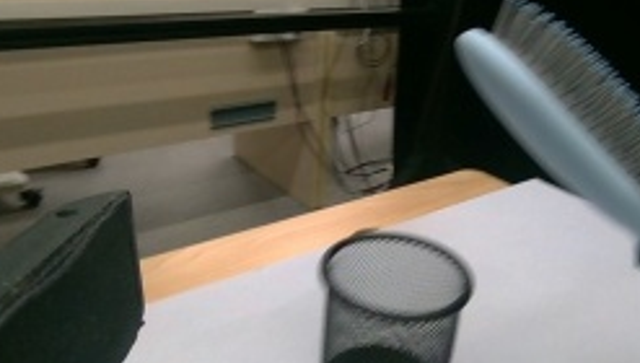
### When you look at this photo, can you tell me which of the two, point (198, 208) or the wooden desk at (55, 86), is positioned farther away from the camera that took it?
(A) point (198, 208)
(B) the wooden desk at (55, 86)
(A) point (198, 208)

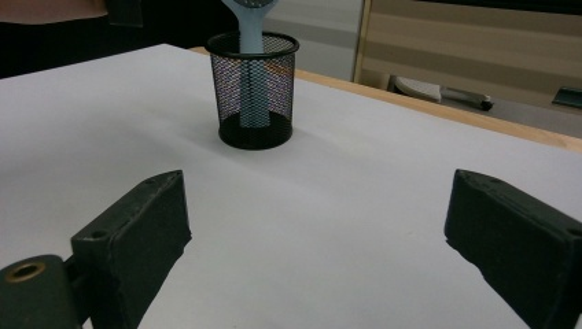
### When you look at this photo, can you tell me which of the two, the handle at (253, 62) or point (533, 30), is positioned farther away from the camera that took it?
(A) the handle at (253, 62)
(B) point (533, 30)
(B) point (533, 30)

